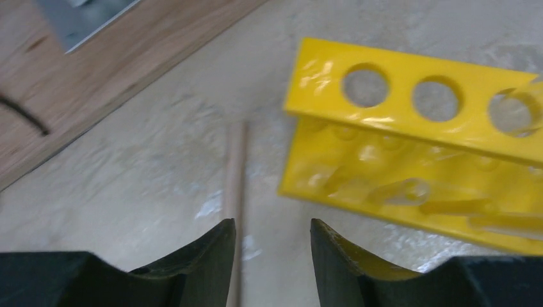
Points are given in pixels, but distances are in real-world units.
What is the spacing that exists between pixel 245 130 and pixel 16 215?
21.3 centimetres

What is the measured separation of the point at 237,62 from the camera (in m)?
0.238

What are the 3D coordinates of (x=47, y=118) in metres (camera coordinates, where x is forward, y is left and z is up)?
(0.237, 0.197, 0.034)

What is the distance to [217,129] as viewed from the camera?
0.230 meters

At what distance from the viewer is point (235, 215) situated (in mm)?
214

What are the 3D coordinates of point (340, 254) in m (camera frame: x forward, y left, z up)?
(0.088, -0.021, -0.031)

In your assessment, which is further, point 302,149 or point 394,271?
point 302,149

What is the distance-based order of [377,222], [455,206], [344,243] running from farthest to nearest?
[377,222]
[455,206]
[344,243]

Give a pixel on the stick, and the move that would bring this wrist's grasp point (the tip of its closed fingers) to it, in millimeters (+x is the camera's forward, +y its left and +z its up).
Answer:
(234, 160), offset (77, 31, 33)

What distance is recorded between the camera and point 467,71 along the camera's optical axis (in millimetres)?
122

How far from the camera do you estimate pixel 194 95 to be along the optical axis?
0.780 feet

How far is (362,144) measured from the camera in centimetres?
20.2

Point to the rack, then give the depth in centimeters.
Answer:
(399,128), 12.3 centimeters

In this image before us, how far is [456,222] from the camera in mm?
184

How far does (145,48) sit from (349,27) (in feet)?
0.573

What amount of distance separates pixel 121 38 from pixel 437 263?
1.015 ft

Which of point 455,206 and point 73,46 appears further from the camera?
point 73,46

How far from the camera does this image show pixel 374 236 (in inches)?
7.88

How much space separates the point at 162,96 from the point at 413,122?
20.3cm
